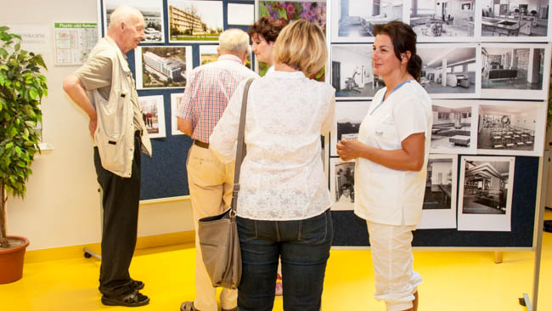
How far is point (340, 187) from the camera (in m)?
2.832
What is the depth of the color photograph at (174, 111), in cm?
411.3
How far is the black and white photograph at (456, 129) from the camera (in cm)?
282.0
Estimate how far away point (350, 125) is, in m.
2.789
